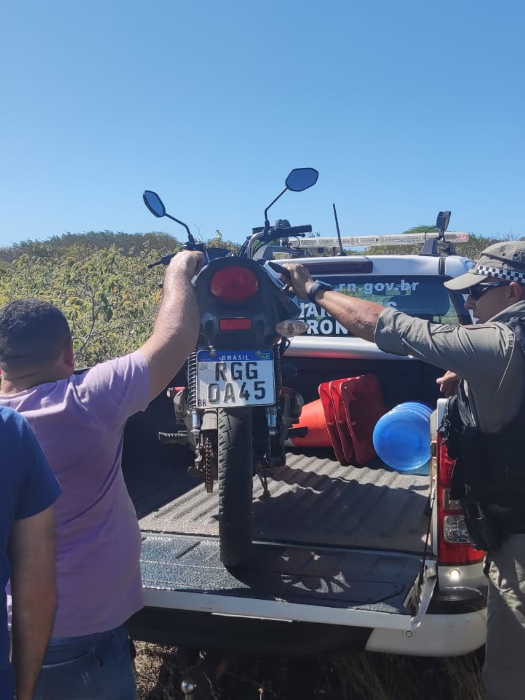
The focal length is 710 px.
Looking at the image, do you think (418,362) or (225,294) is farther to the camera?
(418,362)

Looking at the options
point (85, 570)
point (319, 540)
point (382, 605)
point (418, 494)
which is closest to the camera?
point (85, 570)

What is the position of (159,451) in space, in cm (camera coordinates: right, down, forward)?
(-64, 63, 440)

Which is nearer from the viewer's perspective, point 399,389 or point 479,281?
point 479,281

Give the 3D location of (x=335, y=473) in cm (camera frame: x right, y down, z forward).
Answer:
(45, 75, 431)

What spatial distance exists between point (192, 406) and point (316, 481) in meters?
0.99

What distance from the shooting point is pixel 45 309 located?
79.8 inches

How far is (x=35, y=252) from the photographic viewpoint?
29.1 meters

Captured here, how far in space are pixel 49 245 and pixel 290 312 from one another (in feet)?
99.2

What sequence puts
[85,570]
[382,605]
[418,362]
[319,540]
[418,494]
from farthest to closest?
[418,362] > [418,494] > [319,540] > [382,605] > [85,570]

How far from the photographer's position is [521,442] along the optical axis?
2.12 meters

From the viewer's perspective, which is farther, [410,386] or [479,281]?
[410,386]

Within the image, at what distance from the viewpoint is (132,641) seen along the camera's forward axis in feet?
9.61

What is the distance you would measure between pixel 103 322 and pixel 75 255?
883 centimetres

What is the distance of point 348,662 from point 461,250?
1782 cm

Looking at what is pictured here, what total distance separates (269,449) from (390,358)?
1418 mm

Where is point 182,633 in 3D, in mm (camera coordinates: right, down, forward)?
(-289, 1035, 2589)

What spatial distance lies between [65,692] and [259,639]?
774 millimetres

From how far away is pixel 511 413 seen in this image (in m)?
2.13

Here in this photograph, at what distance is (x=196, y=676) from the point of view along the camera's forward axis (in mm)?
2520

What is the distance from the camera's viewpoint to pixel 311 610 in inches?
93.6

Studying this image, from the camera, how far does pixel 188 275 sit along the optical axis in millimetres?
2521

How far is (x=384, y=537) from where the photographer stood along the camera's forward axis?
3.15 meters
